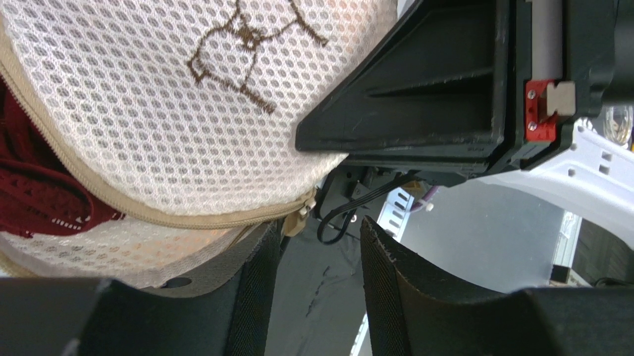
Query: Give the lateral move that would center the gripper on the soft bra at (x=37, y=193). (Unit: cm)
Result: left: 11.8 cm
